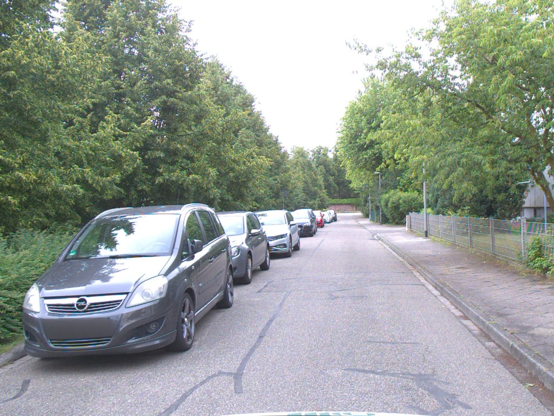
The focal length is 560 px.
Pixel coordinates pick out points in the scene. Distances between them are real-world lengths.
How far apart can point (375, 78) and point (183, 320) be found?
1096 centimetres

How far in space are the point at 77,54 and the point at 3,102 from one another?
157 centimetres

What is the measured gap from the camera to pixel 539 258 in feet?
34.1

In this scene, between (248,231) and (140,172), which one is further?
(140,172)

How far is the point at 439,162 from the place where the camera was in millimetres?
12215

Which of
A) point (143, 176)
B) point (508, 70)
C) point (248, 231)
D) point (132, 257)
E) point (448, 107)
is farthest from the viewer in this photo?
point (143, 176)

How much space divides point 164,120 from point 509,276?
12.4 m

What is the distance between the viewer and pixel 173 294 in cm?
605

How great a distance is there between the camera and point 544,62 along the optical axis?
36.3ft

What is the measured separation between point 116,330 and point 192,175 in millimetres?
12182

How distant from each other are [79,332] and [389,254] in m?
13.5

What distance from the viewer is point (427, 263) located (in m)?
13.8

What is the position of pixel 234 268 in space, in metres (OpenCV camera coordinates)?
(-0.71, 0.98, 9.51)

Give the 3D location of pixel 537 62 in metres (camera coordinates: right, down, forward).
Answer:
(5.17, -2.75, 10.88)

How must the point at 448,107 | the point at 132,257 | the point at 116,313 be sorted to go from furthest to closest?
1. the point at 448,107
2. the point at 132,257
3. the point at 116,313

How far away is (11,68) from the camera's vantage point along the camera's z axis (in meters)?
9.04

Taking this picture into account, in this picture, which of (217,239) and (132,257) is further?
(217,239)

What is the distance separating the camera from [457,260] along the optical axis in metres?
14.1

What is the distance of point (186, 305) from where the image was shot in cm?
638

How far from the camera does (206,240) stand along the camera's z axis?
7.81 metres

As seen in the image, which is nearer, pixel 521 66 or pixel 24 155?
pixel 24 155

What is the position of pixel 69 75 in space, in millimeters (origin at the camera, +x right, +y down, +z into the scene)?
(-3603, -2194, 9873)

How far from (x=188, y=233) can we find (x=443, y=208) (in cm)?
1895
